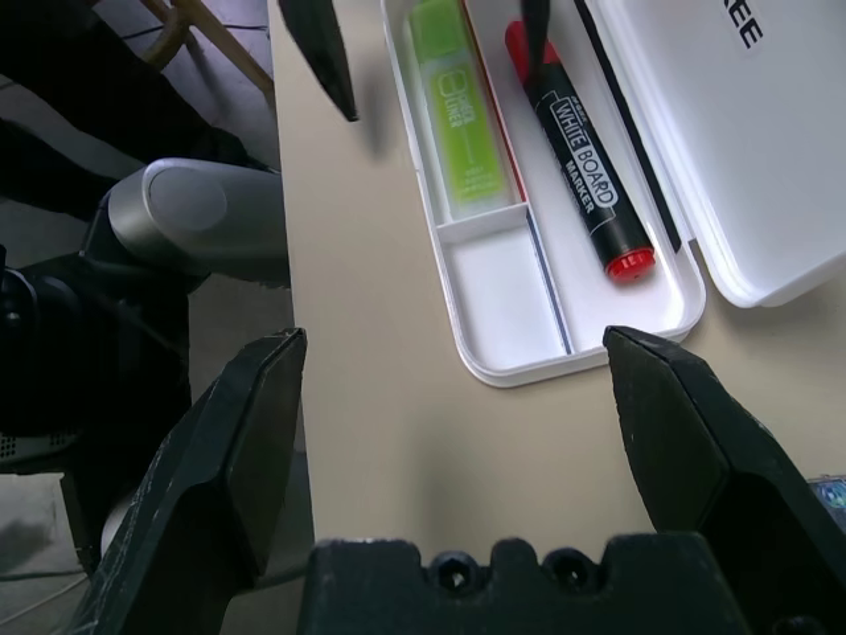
**Hey, how wide's the marker located at (621,241)?
[A] 1.3 in
[B] 0.6 in**
[B]

**How far do you reckon the marker located at (621,241) is from the case located at (721,131)?
[A] 0.5 in
[B] 1.2 in
[C] 0.8 in
[D] 1.8 in**
[D]

**Which has the larger depth value, the lime-green highlighter or the case?
[A] the lime-green highlighter
[B] the case**
[A]

